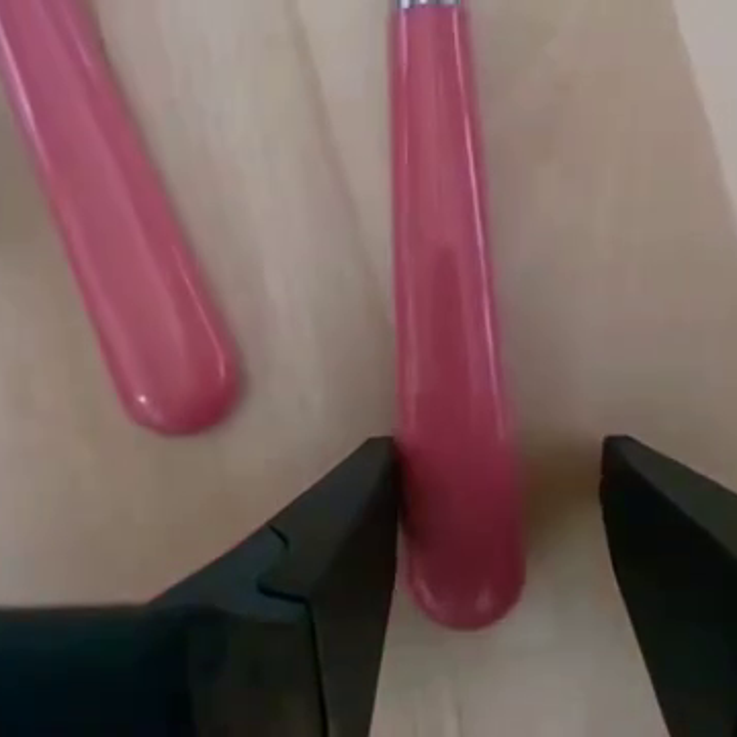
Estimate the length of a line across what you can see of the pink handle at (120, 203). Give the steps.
True span ≈ 1.8 cm
Endpoints: (58, 227), (161, 188)
Apparent span = √((161 - 58)² + (227 - 188)²) = 110 px
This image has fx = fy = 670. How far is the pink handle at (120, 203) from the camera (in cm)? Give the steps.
Depth = focal length · true span / apparent span = 670 · 1.8 / 110 = 11.0 cm
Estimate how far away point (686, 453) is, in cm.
10.9
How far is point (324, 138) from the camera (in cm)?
10.8
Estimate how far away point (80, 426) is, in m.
0.107
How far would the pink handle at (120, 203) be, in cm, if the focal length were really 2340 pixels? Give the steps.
Depth = focal length · true span / apparent span = 2340 · 1.8 / 110 = 38.3 cm
